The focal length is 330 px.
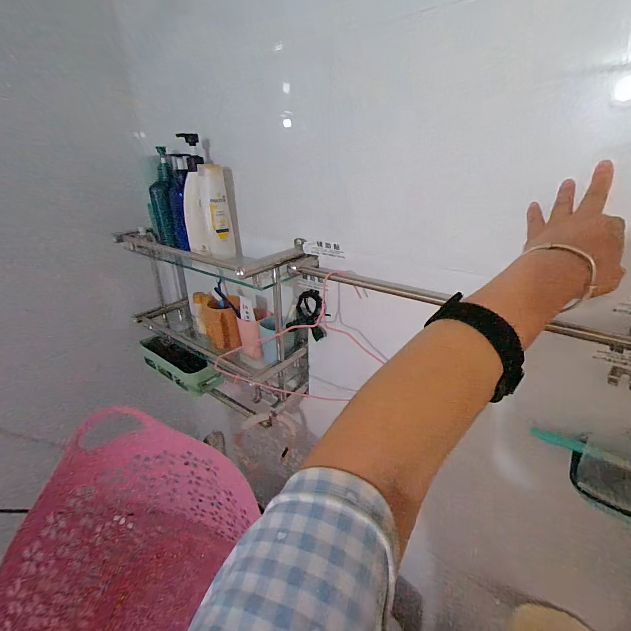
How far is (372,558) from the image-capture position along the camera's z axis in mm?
156

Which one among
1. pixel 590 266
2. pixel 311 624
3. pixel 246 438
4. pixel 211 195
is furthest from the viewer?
pixel 246 438

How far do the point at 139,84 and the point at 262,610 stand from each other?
0.849 m

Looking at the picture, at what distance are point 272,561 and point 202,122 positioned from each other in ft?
2.509

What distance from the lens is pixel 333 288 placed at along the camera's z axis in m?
0.615

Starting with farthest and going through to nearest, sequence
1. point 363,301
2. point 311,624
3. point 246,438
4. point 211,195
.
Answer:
point 246,438
point 211,195
point 363,301
point 311,624

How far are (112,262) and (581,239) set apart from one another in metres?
0.791

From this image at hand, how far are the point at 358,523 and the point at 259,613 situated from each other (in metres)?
0.056

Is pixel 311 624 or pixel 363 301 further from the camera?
pixel 363 301

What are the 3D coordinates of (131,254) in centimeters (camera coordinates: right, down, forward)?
(-43.7, -14.4, 78.0)

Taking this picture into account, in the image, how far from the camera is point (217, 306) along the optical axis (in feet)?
2.348

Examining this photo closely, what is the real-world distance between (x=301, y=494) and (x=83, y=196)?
0.675 m

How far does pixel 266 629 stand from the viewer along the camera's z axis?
135mm

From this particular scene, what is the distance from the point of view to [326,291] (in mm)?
627

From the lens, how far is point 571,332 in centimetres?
35.2

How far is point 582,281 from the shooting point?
0.256 metres

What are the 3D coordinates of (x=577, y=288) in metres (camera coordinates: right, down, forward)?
(0.204, -0.021, 0.255)

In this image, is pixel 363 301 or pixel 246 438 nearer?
pixel 363 301

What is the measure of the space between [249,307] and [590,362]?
583mm

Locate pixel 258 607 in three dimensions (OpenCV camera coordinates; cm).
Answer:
(-2.5, 12.6, 14.2)

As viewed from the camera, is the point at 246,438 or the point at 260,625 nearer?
the point at 260,625

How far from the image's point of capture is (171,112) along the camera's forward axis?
0.667m

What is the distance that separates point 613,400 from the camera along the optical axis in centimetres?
43.9
